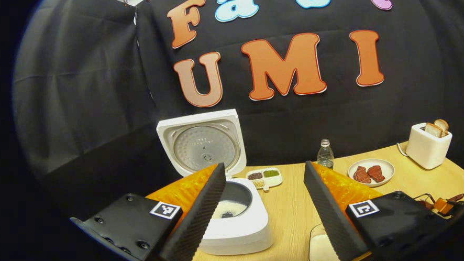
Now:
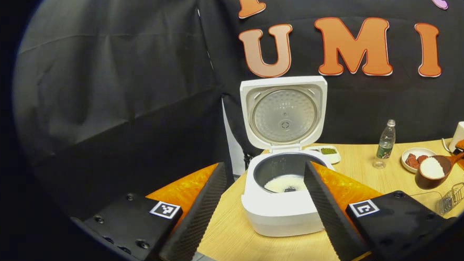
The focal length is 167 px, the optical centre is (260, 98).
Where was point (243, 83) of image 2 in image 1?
[160, 123]
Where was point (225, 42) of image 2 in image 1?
[163, 73]
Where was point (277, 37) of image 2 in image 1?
[207, 66]
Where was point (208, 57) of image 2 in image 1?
[148, 89]
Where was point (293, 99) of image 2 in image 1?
[208, 135]
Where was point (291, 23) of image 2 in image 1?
[220, 51]
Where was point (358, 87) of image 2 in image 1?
[292, 108]
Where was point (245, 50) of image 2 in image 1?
[180, 80]
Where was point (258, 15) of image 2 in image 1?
[190, 44]
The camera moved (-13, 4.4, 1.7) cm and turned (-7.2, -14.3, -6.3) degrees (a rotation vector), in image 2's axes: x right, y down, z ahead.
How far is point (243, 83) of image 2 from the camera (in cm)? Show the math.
Match in image 1: (160, 123)
Lens distortion: too large to triangulate
Depth by eye ≈ 45.2 cm
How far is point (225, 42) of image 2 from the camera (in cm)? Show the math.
Match in image 1: (163, 73)
Lens distortion: too large to triangulate
Depth by eye ≈ 103.1 cm
